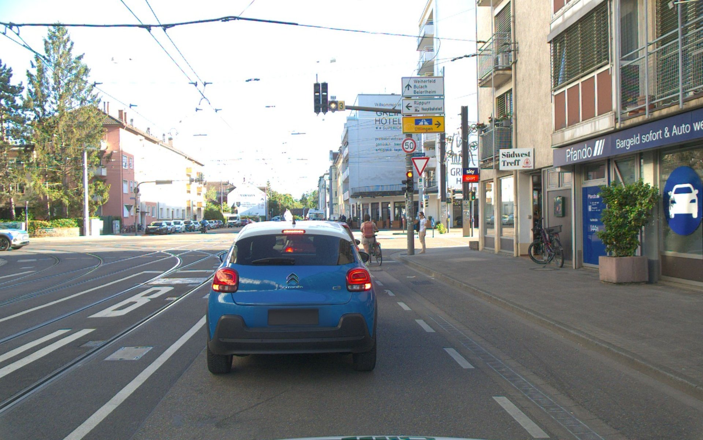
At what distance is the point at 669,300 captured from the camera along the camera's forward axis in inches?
357

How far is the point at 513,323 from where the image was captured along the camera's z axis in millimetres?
8599

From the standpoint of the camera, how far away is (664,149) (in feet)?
37.5

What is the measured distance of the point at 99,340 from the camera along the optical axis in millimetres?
7597

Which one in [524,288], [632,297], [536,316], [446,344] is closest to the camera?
[446,344]

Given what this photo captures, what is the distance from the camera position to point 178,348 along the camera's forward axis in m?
7.03

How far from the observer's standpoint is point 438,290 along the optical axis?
12532 millimetres

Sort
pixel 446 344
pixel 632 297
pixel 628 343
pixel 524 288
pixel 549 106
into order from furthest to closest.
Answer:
pixel 549 106 > pixel 524 288 > pixel 632 297 > pixel 446 344 > pixel 628 343

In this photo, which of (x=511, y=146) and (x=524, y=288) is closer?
(x=524, y=288)

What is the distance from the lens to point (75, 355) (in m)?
6.77

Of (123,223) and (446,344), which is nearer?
(446,344)

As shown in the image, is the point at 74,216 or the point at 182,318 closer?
the point at 182,318

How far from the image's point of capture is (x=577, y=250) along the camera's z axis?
48.6 ft

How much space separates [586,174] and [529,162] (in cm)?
308

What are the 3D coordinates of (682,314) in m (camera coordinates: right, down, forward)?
(4.44, 1.27, 8.07)

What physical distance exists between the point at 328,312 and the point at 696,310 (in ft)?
18.6

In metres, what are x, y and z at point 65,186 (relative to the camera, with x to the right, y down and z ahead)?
(-29.02, -2.86, 58.83)

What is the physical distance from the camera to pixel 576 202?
14.8 metres

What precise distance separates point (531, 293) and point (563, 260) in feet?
15.8

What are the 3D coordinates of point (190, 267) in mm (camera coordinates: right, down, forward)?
(-5152, 1509, 18256)

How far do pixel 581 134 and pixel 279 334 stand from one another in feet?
33.3

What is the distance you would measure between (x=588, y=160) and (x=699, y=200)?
366cm

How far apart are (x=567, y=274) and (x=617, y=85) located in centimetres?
410
